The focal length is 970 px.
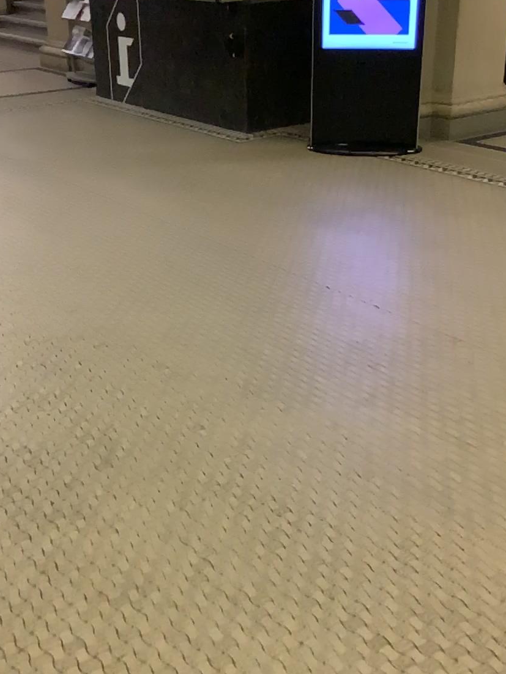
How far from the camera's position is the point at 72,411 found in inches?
127

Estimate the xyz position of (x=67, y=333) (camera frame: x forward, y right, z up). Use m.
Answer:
(3.84, -0.73, 0.01)

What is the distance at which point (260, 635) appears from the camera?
2.16m

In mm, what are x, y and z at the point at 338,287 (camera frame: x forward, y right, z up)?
(4296, 374, 214)

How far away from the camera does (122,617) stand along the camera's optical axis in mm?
2226

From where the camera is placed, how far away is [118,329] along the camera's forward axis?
3875mm

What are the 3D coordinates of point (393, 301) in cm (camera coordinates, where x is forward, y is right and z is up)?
(415, 59, 15)

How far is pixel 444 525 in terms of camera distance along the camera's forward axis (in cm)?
258

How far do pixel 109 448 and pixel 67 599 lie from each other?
29.5 inches

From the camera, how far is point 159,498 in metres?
2.71

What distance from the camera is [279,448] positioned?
9.77 feet

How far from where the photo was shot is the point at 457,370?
350cm

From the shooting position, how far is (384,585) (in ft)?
7.67
